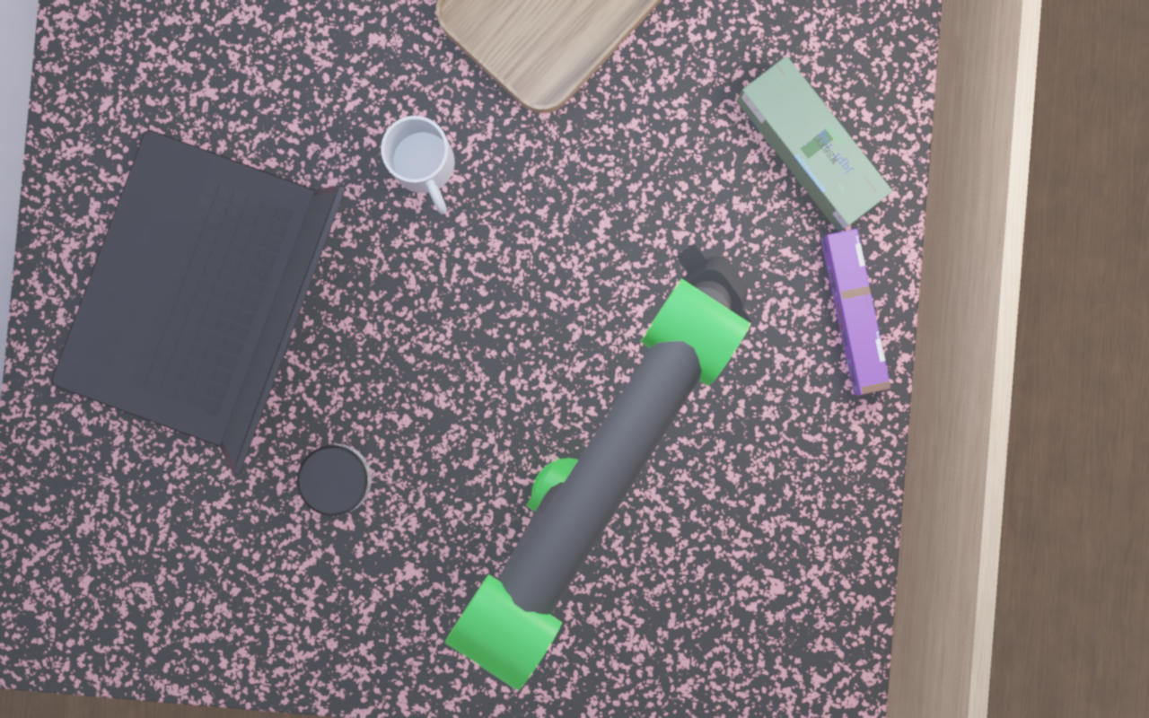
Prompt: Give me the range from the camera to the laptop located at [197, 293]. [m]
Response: About 1.80 m

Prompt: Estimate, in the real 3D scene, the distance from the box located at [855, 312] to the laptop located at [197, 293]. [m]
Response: About 0.79 m

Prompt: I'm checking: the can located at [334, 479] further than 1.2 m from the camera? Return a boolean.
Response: True

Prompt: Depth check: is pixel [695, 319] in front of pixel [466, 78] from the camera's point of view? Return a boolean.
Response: True

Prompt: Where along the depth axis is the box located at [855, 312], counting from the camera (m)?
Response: About 1.76 m

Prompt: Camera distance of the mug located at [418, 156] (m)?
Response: About 1.81 m

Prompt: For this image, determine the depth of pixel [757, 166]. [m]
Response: About 1.82 m

